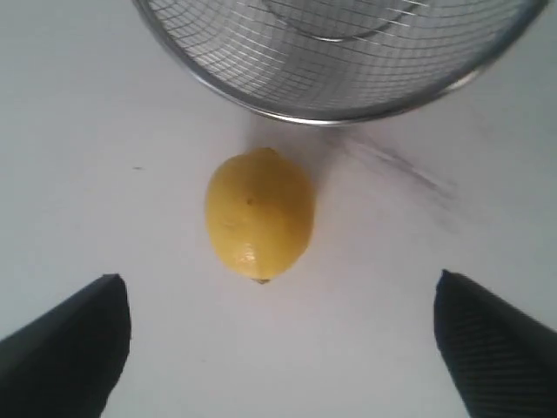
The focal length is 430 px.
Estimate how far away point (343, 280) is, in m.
0.24
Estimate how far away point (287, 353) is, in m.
0.25
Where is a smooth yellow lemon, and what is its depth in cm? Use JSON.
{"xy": [259, 216], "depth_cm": 19.8}
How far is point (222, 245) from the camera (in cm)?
20.5
